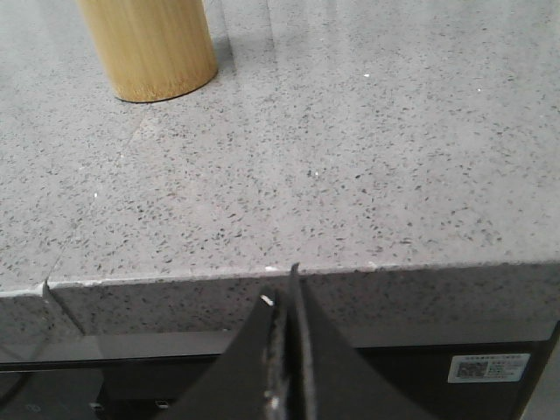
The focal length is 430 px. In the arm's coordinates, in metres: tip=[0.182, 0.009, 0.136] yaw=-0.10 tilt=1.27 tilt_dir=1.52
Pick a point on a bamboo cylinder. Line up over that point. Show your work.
Bamboo cylinder: pixel (148, 45)
Where the gripper would land: (301, 375)
Offset right in the image ≈ -0.084 m
Offset up in the image ≈ 0.209 m
Image right, in the arm's axes = (cos(yaw), sin(yaw)) = (cos(-0.10), sin(-0.10)) = (0.995, -0.100)
Image up, in the arm's axes = (-sin(yaw), cos(yaw)) = (0.100, 0.995)
Move = offset right × image right + offset up × image up = -0.084 × (0.995, -0.100) + 0.209 × (0.100, 0.995) = (-0.063, 0.216) m
Goal = tip + move = (0.182, 0.009) + (-0.063, 0.216) = (0.119, 0.225) m
Length of the move = √((-0.063)² + 0.216²) = 0.225 m
Lined up to begin with (within 0.02 m)? 0.225 ≥ 0.02, so no
